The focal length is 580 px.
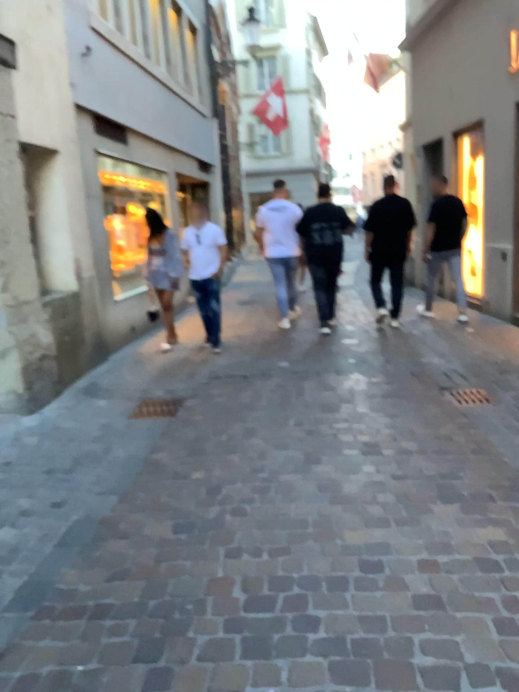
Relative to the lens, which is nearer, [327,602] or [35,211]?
[327,602]

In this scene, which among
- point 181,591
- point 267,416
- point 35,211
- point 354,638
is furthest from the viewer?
point 35,211

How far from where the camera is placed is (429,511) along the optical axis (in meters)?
2.65

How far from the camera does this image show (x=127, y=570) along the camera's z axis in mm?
2344

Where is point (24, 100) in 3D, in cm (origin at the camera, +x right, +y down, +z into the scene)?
(-176, -179, 438)

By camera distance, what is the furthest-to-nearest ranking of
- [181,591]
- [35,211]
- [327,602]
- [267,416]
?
[35,211] → [267,416] → [181,591] → [327,602]

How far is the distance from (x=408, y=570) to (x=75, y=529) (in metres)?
1.52

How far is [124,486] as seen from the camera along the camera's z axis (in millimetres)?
3146

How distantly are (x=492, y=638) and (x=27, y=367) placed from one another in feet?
12.4

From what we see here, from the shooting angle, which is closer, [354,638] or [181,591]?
[354,638]

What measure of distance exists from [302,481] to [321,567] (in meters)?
0.79

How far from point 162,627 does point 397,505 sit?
1.24m

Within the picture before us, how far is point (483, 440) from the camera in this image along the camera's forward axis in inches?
144

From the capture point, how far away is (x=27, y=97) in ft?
14.5

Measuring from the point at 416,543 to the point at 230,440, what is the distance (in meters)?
1.53

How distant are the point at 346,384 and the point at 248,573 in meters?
2.36

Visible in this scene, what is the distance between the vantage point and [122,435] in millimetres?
3930

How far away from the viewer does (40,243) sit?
4.68m

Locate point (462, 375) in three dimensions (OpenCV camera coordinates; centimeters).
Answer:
(159, 29, 453)

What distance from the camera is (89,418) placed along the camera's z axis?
4.27 m

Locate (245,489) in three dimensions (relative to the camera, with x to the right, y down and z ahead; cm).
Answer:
(-6, 77, 297)

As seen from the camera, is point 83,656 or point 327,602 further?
point 327,602

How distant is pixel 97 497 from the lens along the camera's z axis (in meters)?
3.04
